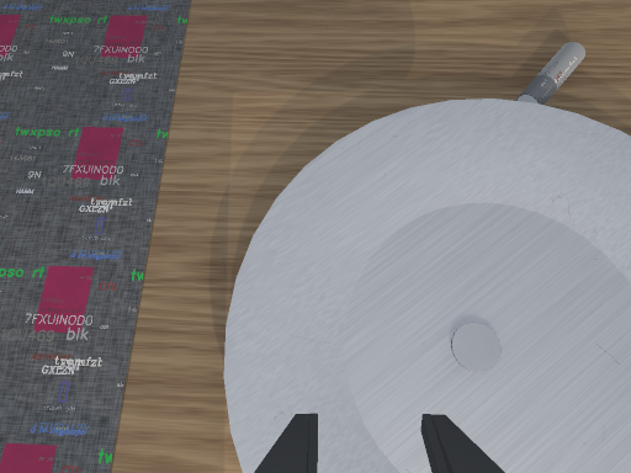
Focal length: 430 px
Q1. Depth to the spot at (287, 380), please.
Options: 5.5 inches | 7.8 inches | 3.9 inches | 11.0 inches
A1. 7.8 inches

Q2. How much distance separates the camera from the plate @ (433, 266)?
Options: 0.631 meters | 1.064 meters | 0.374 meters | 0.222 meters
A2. 0.222 meters

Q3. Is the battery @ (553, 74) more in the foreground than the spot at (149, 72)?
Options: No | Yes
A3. Yes

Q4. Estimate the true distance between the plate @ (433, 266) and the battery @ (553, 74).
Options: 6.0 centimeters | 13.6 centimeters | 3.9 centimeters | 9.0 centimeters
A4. 13.6 centimeters

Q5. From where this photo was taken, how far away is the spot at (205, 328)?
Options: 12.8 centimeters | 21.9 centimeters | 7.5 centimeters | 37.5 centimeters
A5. 21.9 centimeters

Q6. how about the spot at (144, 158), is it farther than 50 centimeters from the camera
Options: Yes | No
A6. Yes

